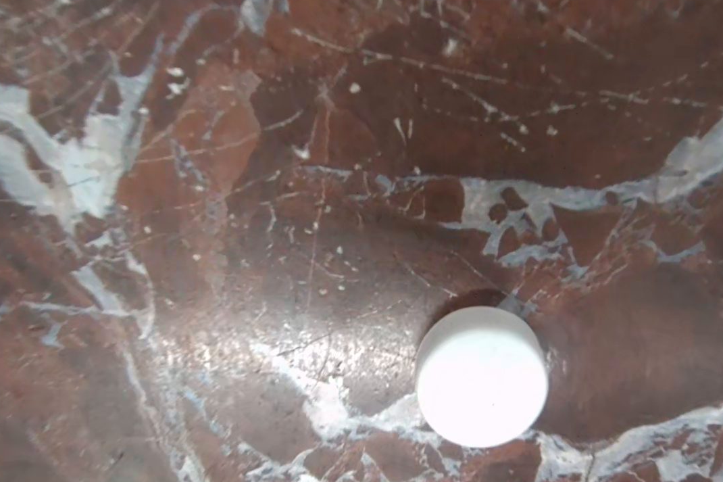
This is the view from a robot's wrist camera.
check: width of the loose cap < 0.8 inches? No
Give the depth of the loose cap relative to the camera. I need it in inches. 5.3 inches.
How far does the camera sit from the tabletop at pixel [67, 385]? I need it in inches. 5.9 inches.
